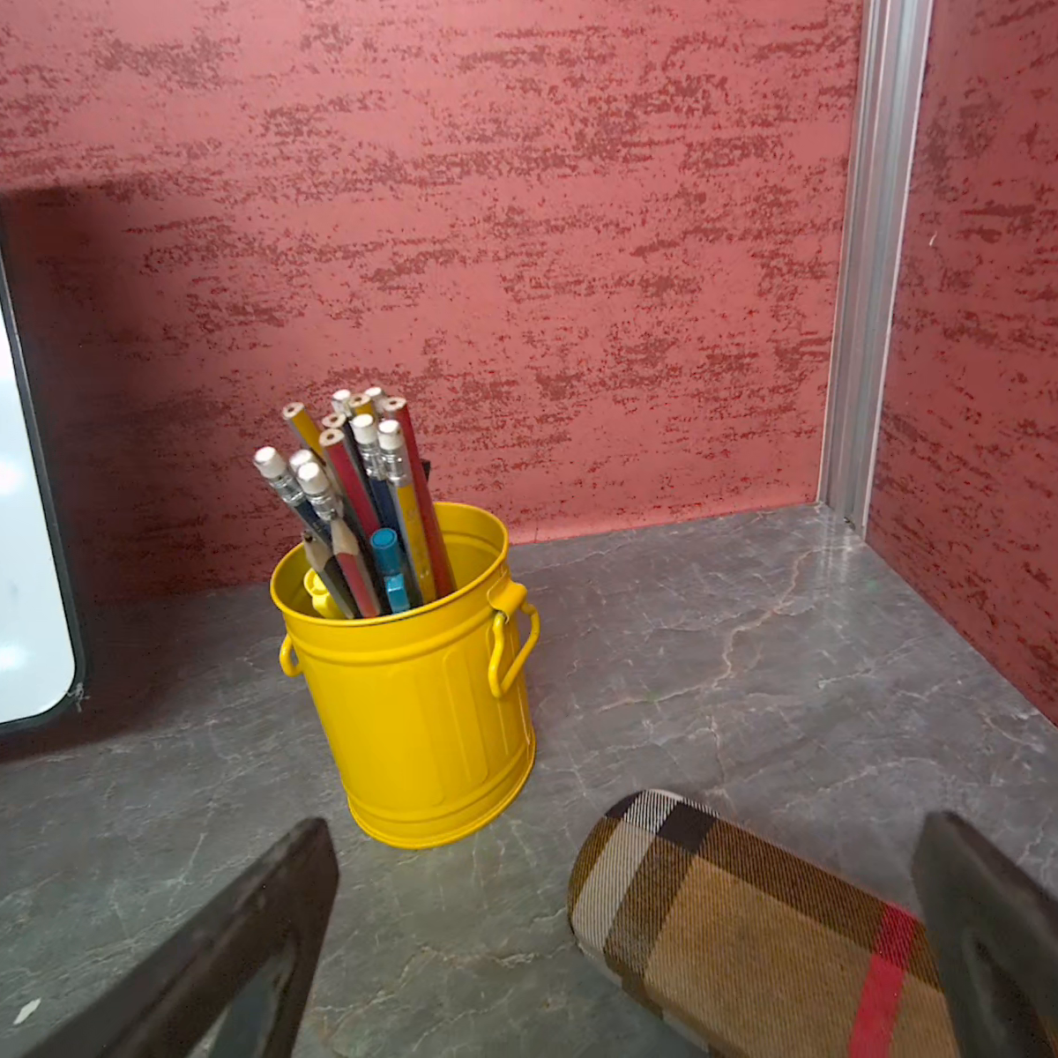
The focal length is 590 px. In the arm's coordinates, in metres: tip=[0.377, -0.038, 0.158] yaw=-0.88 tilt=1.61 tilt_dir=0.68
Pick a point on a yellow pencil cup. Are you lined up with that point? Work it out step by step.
Yellow pencil cup: pixel (422, 695)
Going straight down, the gripper lands: below the picture
Offset right in the picture ~ -0.081 m
Offset up in the picture ~ 0.117 m
Picture right, in the arm's axes = (cos(yaw), sin(yaw)) = (cos(-0.88), sin(-0.88)) = (0.637, -0.771)
Picture up, in the arm's axes = (-sin(yaw), cos(yaw)) = (0.771, 0.637)
Move = offset right * picture right + offset up * picture up = -0.081 * (0.637, -0.771) + 0.117 * (0.771, 0.637) = (0.039, 0.137) m
New position = tip + move = (0.377, -0.038) + (0.039, 0.137) = (0.416, 0.099) m
Distance to move = sqrt(0.039**2 + 0.137**2) = 0.142 m
Lined up (within 0.02 m)? 0.142 >= 0.02, so no
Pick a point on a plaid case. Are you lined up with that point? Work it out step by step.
Plaid case: pixel (744, 926)
Going straight down, the gripper lands: below the picture
Offset right in the picture ~ 0.030 m
Offset up in the picture ~ 0.058 m
Picture right, in the arm's axes = (cos(yaw), sin(yaw)) = (cos(-0.88), sin(-0.88)) = (0.637, -0.771)
Picture up, in the arm's axes = (-sin(yaw), cos(yaw)) = (0.771, 0.637)
Move = offset right * picture right + offset up * picture up = 0.030 * (0.637, -0.771) + 0.058 * (0.771, 0.637) = (0.064, 0.014) m
New position = tip + move = (0.377, -0.038) + (0.064, 0.014) = (0.441, -0.024) m
Distance to move = sqrt(0.064**2 + 0.014**2) = 0.066 m
Lined up (within 0.02 m)? 0.066 >= 0.02, so no
